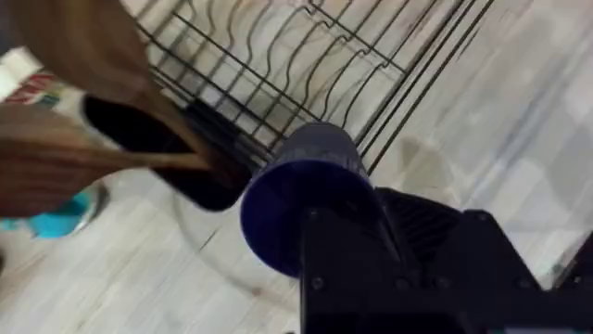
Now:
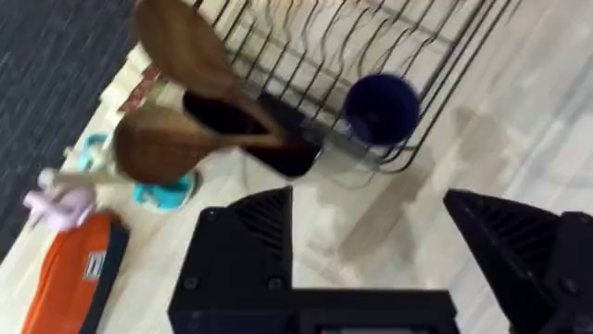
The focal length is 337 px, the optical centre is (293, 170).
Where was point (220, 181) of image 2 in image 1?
[131, 202]
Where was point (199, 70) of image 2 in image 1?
[98, 66]
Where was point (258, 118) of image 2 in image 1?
[180, 133]
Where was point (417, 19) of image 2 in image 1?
[371, 41]
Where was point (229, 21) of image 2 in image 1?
[162, 13]
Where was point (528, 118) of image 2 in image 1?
[472, 157]
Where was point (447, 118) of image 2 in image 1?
[395, 148]
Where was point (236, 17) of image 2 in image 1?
[171, 9]
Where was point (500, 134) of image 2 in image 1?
[445, 171]
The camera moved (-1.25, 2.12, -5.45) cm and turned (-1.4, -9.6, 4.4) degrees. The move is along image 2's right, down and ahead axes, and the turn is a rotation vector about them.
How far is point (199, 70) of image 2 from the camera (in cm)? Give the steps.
In image 1: (98, 66)
Lens distortion: small
Corrected for the turn = (98, 66) rotated by (1.4, 9.6, -4.4) degrees = (159, 78)
Shift in x = 159 - 199 = -40 px
Pixels from centre = 159 - 293 = -134 px
Depth = (focal length * move right - pixels from centre * move ahead) / shift = (337 * (-1.25) - (-134) * (-5.45)) / (-40) = (-421.25 - 730.3) / (-40) = -1151.55 / (-40) = 28.8 cm
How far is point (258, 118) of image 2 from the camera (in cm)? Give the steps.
In image 1: (180, 133)
Lens distortion: small
Corrected for the turn = (180, 133) rotated by (1.4, 9.6, -4.4) degrees = (237, 133)
Shift in x = 237 - 258 = -21 px
Pixels from centre = 237 - 293 = -56 px
Depth = (focal length * move right - pixels from centre * move ahead) / shift = (337 * (-1.25) - (-56) * (-5.45)) / (-21) = (-421.25 - 305.2) / (-21) = -726.45 / (-21) = 34.6 cm
